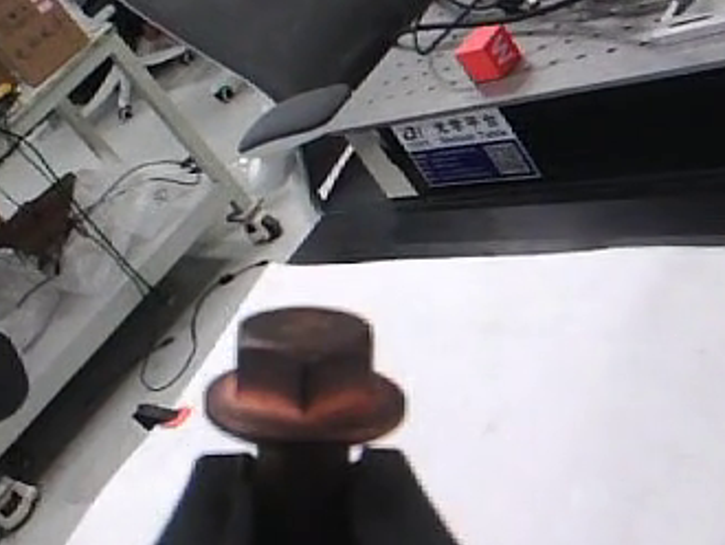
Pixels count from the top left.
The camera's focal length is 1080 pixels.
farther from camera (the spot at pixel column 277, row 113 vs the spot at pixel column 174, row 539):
the spot at pixel column 277, row 113
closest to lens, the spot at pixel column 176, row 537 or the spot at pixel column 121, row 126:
the spot at pixel column 176, row 537
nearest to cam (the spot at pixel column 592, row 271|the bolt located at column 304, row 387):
the bolt located at column 304, row 387
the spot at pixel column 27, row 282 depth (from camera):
278.8 cm
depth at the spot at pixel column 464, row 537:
55.0 cm
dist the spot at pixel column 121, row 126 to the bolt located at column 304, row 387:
381.8 cm
